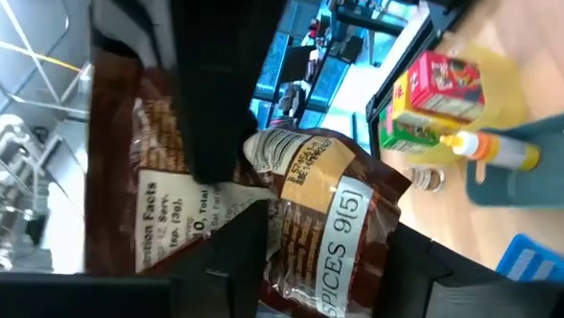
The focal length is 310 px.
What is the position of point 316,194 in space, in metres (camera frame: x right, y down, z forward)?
(0.009, 0.010, 0.084)

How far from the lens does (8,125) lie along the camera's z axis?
259.3 centimetres

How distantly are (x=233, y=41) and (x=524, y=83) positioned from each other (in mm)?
475

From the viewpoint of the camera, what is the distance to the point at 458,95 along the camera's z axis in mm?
435

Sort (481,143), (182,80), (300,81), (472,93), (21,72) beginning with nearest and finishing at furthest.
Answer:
1. (182,80)
2. (481,143)
3. (472,93)
4. (300,81)
5. (21,72)

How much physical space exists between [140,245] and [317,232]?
57mm

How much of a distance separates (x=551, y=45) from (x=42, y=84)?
3826 mm

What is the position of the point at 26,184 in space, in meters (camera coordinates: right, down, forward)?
(-2.330, 0.236, 2.777)

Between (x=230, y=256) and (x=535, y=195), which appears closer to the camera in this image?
(x=230, y=256)

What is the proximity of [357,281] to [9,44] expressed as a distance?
363.9 cm

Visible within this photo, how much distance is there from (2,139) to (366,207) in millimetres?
3438

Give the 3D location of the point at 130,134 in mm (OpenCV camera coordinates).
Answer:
(-51, -8, 105)

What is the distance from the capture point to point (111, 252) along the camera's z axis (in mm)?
100

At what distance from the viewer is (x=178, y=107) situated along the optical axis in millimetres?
97

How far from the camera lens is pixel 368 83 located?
3.36 metres

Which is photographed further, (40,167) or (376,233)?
(40,167)

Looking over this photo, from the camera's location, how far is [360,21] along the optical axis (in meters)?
2.15

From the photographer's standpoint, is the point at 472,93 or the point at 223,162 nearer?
the point at 223,162

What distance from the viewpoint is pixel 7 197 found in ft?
8.59

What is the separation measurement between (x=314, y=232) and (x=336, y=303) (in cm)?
2.0

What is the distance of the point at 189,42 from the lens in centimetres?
9.3

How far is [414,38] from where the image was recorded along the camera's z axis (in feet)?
2.35

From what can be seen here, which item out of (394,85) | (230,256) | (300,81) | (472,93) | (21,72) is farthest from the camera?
(21,72)
